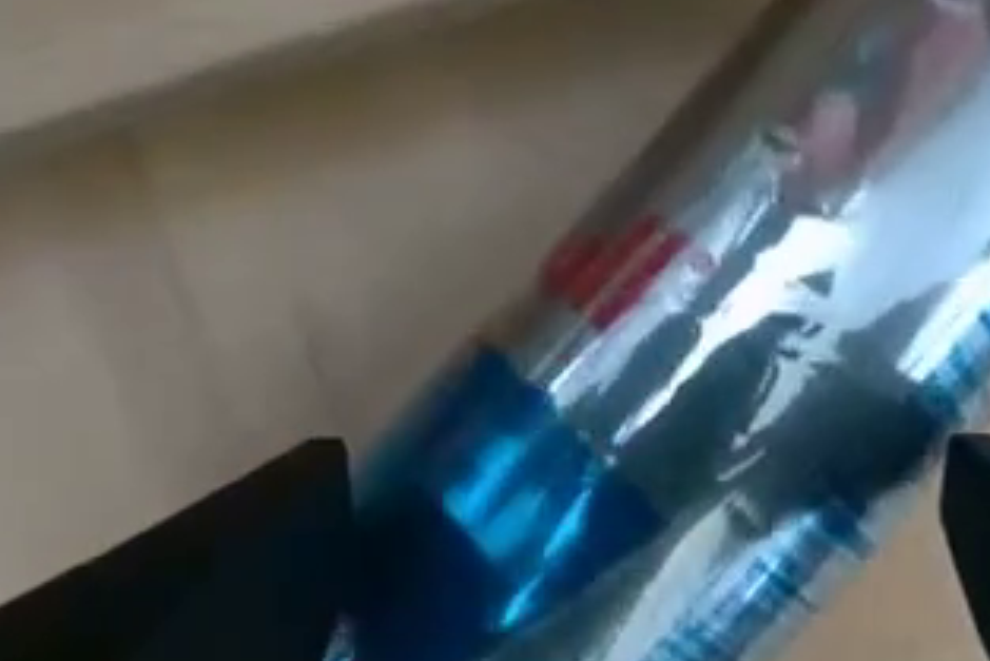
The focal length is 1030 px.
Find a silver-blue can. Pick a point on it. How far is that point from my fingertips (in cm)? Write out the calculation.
Where the fingertips would meet: at (662, 474), depth ~ 10.9 cm
Silver-blue can: at (776, 324), depth ~ 10.3 cm
Ahead = object depth - fingertip depth = 10.3 - 10.9 = -0.6 cm
Right of the fingertips ~ 1.1 cm
Down from the fingertips ~ -1.6 cm
Total distance = sqrt(ahead**2 + right**2 + down**2) = sqrt((-0.6)**2 + 1.1**2 + (-1.6)**2) = 2.0 cm
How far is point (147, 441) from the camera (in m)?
0.156
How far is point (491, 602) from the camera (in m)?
0.102
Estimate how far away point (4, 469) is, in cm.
15.6
